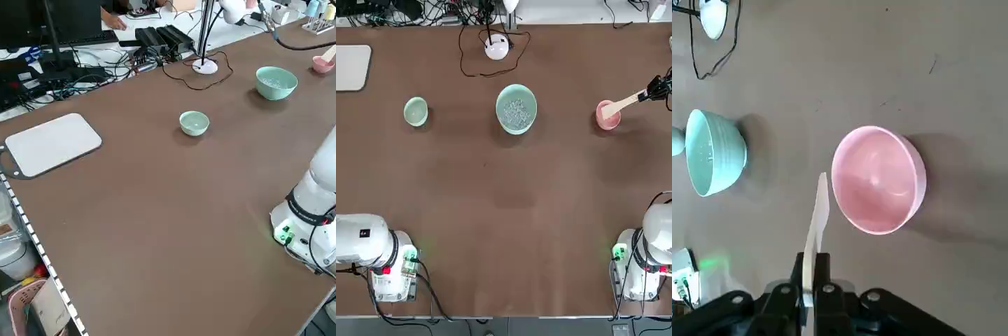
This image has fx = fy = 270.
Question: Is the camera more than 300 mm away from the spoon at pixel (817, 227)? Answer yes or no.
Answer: No

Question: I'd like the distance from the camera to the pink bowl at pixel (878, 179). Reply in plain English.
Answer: In this image, the depth of the pink bowl at pixel (878, 179) is roughly 349 mm.

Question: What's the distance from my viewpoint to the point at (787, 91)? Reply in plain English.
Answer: In camera coordinates, the point at (787, 91) has a depth of 495 mm.

